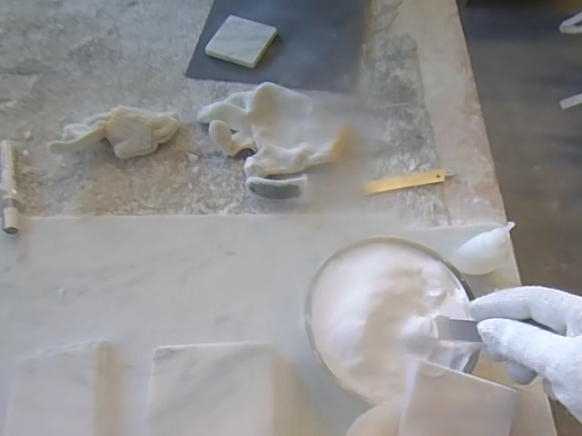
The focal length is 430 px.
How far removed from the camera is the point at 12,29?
64.4 cm

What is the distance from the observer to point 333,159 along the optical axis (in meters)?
0.507

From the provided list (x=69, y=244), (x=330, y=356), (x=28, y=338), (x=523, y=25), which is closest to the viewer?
(x=330, y=356)

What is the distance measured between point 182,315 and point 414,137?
33.8 cm

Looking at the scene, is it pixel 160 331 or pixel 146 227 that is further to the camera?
pixel 146 227

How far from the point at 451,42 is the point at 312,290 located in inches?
16.59

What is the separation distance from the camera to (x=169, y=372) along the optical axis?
267 mm

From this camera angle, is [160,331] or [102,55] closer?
[160,331]

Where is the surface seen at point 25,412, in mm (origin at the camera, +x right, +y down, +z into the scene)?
(-231, 169, 373)

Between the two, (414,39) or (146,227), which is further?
(414,39)

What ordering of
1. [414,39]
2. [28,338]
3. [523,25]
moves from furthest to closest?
[523,25] → [414,39] → [28,338]

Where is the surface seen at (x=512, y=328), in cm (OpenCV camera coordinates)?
(15.9, 8.0, 30.8)

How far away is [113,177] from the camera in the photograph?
51.8 cm

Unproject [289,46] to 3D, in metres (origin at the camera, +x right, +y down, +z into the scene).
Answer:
(-0.002, -0.240, 0.598)

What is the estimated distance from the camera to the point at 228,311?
428 millimetres

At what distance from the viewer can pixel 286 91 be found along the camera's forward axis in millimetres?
540

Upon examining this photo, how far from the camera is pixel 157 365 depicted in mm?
270

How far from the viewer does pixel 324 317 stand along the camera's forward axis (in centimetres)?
37.8

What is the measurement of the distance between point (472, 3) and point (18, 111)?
167.3 cm

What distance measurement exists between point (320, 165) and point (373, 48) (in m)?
0.207

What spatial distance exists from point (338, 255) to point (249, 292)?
0.100 meters

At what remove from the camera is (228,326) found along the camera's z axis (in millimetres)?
422

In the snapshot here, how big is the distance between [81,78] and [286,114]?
0.301m
